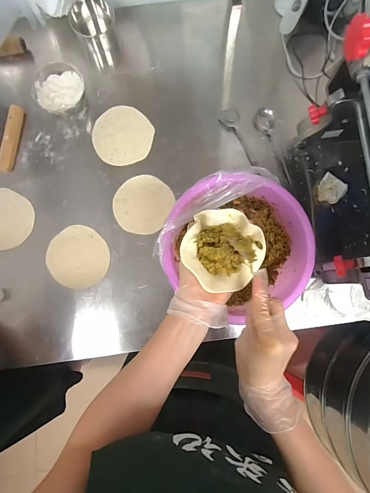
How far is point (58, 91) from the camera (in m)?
0.594
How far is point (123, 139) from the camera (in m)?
0.635
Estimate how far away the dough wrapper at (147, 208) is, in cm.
63.3
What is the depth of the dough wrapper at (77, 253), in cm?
60.7
